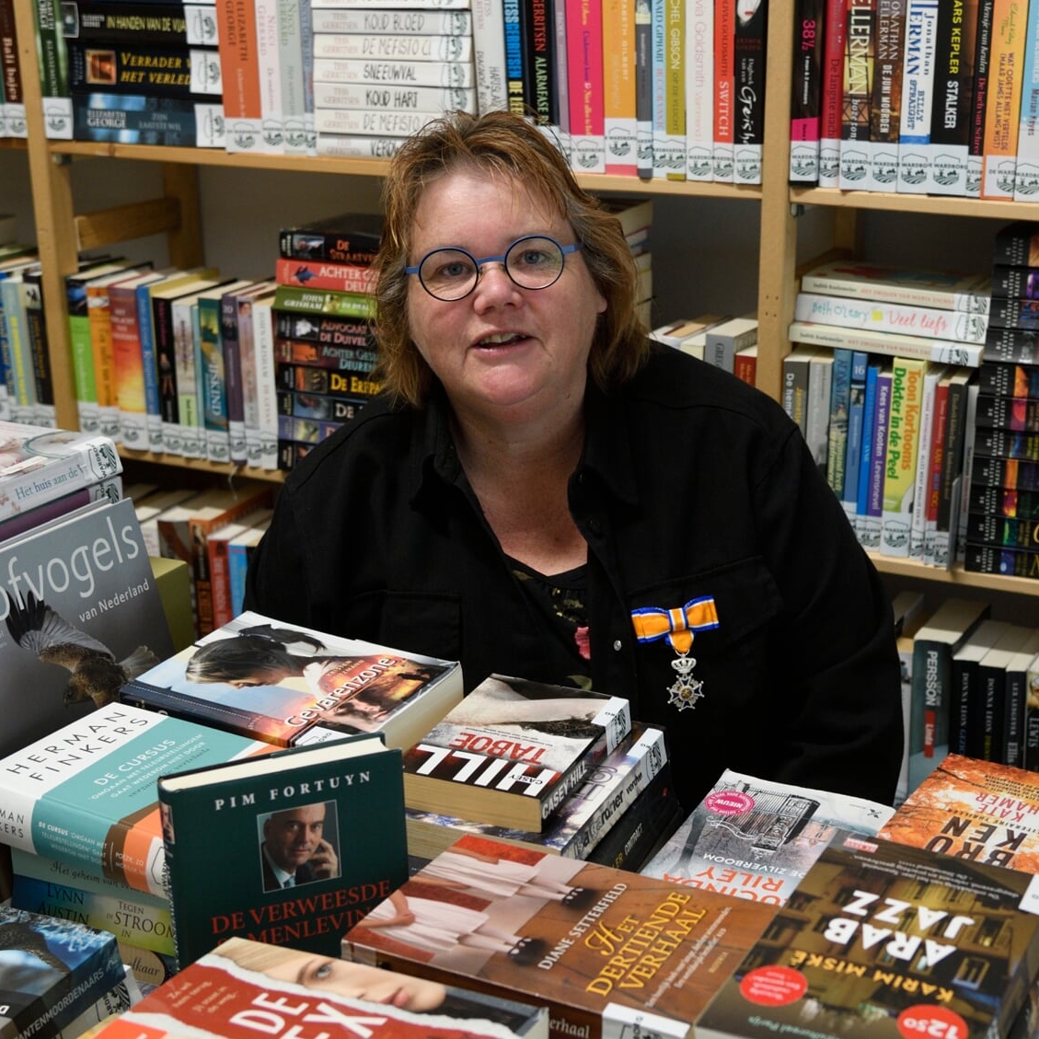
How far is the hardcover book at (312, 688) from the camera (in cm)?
126.1
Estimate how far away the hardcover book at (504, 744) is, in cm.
116.9
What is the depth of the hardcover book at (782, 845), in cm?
116.8
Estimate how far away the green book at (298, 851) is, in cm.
102.1
